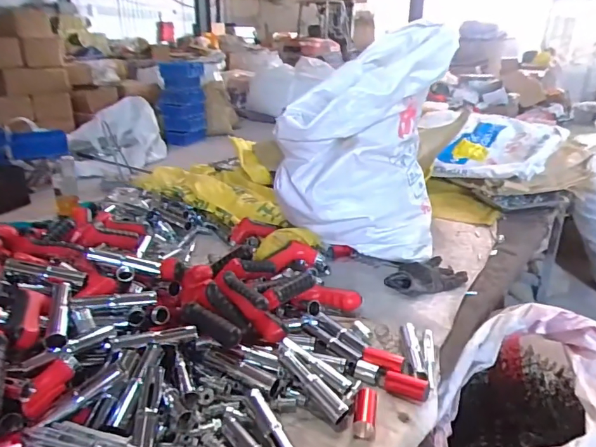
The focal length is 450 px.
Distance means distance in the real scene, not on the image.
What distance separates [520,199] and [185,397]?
1.26m

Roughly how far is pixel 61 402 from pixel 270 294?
347 mm

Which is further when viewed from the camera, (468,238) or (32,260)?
(468,238)

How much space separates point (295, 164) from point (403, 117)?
0.29 m

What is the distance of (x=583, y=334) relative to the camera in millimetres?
809

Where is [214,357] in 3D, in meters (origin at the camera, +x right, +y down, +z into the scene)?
(-0.131, 0.210, 0.712)

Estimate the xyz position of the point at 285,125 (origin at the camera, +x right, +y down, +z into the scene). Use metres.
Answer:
(-0.027, -0.214, 0.994)

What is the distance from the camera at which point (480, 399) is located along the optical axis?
1.02 meters

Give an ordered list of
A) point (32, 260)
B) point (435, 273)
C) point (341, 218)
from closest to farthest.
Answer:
point (32, 260) → point (435, 273) → point (341, 218)

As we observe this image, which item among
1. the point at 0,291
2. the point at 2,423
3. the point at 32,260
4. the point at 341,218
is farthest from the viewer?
the point at 341,218

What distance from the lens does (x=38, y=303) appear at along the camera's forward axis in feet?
2.19

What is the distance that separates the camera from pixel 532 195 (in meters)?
1.48

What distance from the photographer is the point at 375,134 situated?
1.05 m

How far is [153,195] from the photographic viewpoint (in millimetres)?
1395

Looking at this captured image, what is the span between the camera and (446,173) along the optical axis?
159.7 centimetres

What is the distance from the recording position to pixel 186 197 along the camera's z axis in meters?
1.30

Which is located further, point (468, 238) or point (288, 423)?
point (468, 238)

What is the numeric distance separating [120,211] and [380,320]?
0.78m

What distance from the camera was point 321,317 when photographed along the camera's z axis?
0.84 m

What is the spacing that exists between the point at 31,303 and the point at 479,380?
91.6 cm

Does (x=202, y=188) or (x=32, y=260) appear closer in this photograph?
(x=32, y=260)

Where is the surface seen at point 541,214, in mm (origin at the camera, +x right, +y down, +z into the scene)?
(752, -26, 1402)

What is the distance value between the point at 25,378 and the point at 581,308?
2.16 m
